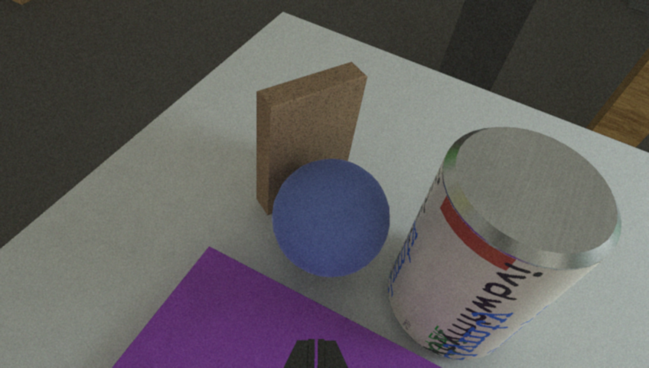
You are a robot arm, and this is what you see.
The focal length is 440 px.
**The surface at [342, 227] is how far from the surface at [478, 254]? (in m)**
0.070

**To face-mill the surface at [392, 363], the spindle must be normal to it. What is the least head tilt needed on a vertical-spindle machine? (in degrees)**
0

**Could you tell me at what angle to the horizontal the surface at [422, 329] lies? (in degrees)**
90

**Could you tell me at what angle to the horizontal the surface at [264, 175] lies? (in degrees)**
90

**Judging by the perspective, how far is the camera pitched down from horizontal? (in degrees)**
50

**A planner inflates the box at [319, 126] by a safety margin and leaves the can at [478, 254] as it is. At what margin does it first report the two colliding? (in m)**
0.067

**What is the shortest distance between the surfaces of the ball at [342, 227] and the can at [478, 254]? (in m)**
0.010

